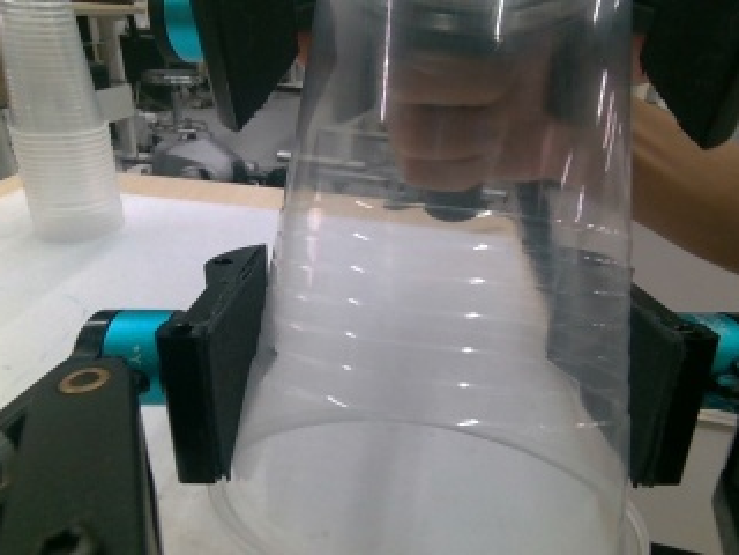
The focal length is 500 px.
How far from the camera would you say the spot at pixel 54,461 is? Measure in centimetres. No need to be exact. 6 centimetres.
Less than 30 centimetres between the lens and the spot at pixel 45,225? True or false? False.
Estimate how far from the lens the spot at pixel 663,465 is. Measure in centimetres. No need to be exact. 8 centimetres.
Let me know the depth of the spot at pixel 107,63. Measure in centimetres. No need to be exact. 246 centimetres.
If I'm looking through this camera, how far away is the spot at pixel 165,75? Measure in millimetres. 2734 millimetres.
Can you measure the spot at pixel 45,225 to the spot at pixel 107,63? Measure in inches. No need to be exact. 99 inches.
